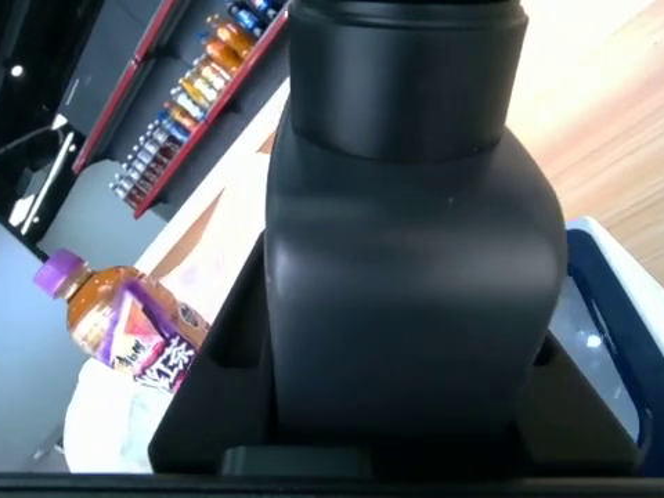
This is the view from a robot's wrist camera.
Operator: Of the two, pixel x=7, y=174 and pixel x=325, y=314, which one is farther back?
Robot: Pixel x=7, y=174.
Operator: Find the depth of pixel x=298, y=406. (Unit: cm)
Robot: 6.7 centimetres.
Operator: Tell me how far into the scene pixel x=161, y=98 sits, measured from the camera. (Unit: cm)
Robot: 187.3 centimetres.
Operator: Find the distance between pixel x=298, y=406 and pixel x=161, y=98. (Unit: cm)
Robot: 204.0 centimetres.
